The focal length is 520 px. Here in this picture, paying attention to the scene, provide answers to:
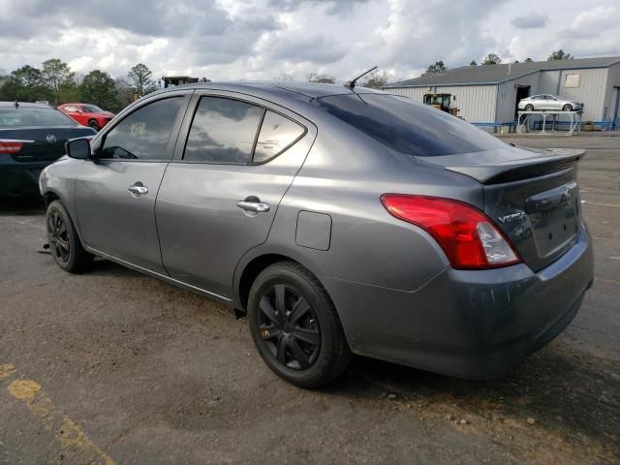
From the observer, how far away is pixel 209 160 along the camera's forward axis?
3219 millimetres

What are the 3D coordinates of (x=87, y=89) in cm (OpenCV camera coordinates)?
(-2709, -1741, 6397)

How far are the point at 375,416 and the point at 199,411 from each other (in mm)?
879

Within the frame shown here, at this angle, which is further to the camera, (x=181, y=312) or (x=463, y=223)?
(x=181, y=312)

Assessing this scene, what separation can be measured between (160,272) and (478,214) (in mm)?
2280

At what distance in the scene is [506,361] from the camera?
7.43 ft

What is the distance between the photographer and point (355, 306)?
2.44 metres

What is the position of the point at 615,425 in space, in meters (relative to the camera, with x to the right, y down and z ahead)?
(1.43, 0.90, 2.45)

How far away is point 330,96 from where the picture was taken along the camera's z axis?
3.08 meters

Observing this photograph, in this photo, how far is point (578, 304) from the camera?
9.16ft

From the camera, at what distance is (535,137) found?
32.0 metres

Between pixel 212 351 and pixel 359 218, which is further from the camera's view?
pixel 212 351

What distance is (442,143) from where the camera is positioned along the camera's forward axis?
9.18 ft

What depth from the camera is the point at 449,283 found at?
2.17m

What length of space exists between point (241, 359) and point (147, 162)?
1.51 meters

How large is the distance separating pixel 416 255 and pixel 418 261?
27mm

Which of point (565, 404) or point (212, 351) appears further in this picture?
point (212, 351)

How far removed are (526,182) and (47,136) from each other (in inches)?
269

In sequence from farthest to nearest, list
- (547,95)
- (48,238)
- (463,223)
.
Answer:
(547,95) → (48,238) → (463,223)

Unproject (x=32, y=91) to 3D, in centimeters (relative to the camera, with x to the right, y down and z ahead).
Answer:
(-3382, -1718, 6397)

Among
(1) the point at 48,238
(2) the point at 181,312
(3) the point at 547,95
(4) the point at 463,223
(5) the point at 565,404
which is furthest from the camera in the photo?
(3) the point at 547,95

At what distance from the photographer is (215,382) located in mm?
2908

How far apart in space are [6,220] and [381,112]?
6.18 m
